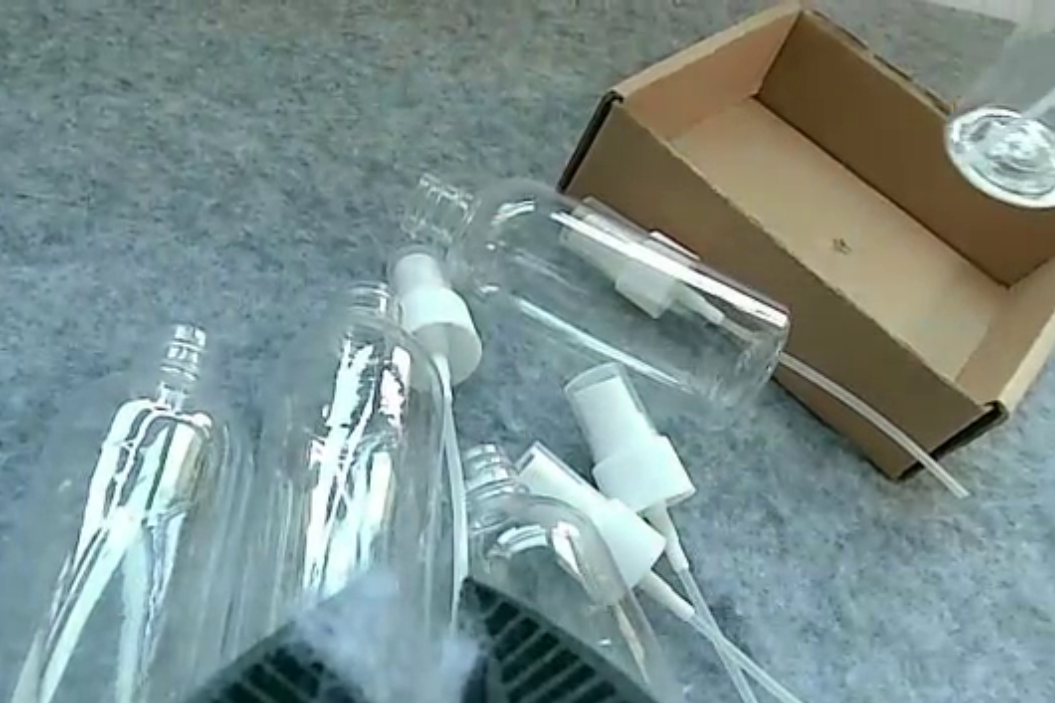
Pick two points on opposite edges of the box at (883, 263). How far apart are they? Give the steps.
Actual span ≈ 15.3 cm
Opposite edges: (654, 66), (1029, 388)
Apparent span = √((1029 - 654)² + (388 - 66)²) = 494 px
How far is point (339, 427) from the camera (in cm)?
19.2
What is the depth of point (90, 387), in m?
0.22
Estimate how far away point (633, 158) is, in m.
0.29
